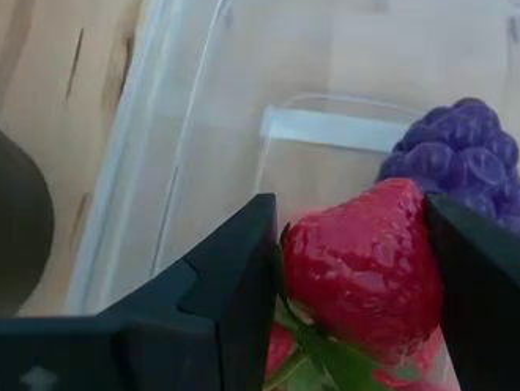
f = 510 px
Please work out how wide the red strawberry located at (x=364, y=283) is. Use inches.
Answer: 1.0
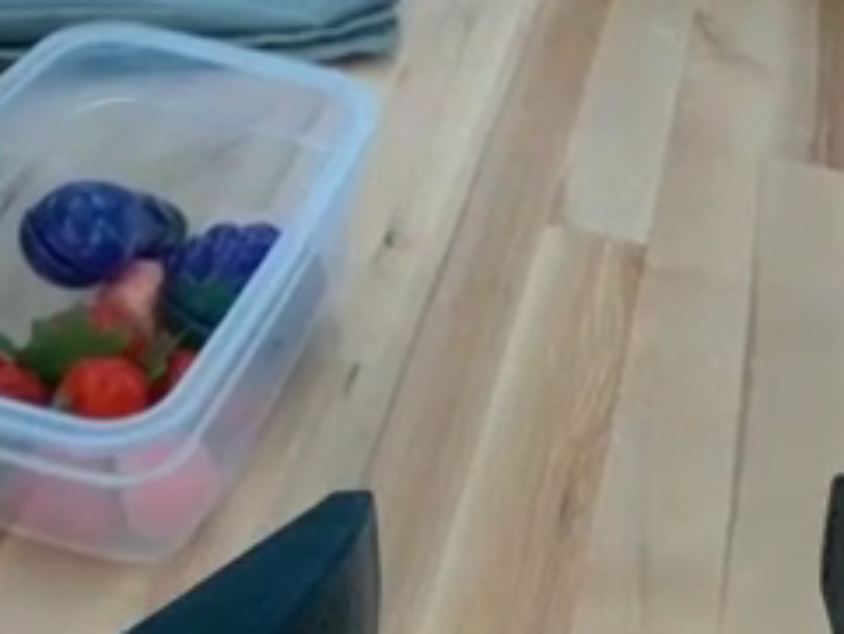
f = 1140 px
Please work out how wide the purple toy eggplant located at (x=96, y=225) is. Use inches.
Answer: 1.3
